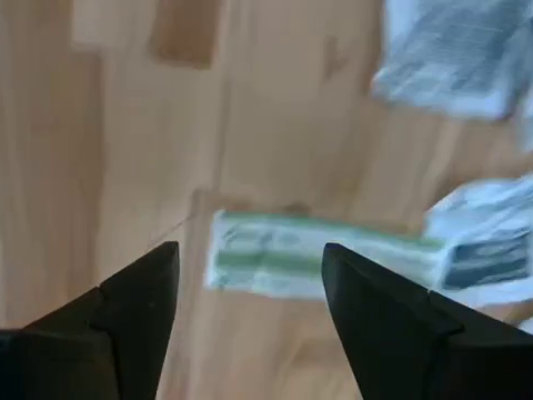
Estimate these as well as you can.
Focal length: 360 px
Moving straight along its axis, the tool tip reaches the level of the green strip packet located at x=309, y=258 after 23 mm.
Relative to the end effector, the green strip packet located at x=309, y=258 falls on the right.
